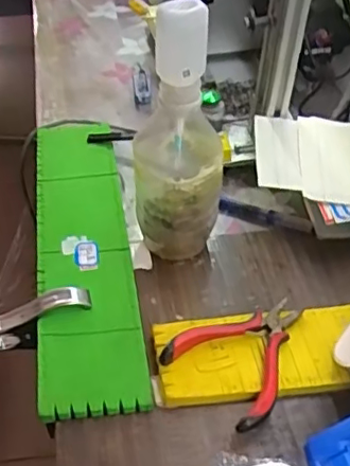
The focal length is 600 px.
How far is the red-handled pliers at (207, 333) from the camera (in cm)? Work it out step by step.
Edge pixels: (158, 362), (302, 310)
True size across the view ~ 11.3 cm
Apparent size = sqrt((302 - 158)**2 + (362 - 310)**2) = 153 px
Depth = focal length * true size / apparent size = 600 * 11.3 / 153 = 44.3 cm
